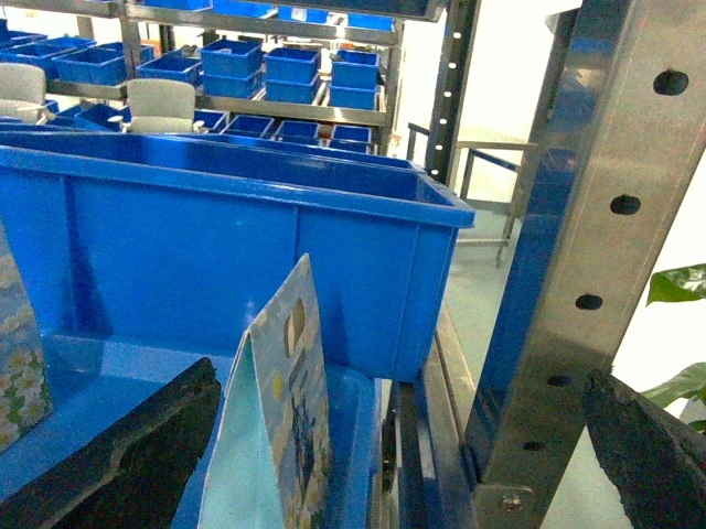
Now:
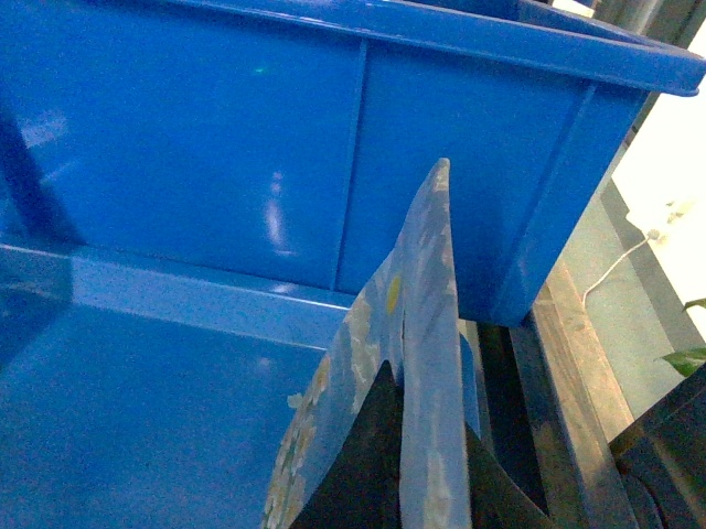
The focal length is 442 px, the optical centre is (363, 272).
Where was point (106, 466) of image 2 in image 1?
hidden
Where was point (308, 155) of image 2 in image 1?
[267, 268]
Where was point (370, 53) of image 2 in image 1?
[300, 213]
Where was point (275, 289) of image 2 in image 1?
hidden
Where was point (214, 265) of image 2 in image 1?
[204, 344]
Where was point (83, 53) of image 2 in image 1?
[139, 215]
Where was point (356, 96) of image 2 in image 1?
[293, 234]
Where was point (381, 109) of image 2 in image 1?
[308, 241]
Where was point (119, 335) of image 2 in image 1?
[133, 395]
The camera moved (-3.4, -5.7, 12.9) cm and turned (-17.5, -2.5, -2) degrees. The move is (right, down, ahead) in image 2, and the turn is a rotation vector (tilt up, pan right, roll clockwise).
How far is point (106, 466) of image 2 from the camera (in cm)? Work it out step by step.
In image 1: hidden, so can't triangulate
Estimated depth ≈ 20.1 cm
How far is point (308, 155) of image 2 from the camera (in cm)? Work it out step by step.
In image 1: (267, 268)
Lens distortion: small
Without the rotation = (267, 268) rotated by (17.5, 2.5, 2) degrees = (285, 126)
Parallax in y = 126 − 155 = -29 px
Pixels from centre = 126 − 272 = -146 px
Depth = (focal length × move down − pixels from centre × move ahead) ÷ parallax = (442 × (-5.7) − (-146) × 12.9) ÷ (-29) = (-2519.4 − (-1883.4)) ÷ (-29) = -636 ÷ (-29) = 21.9 cm
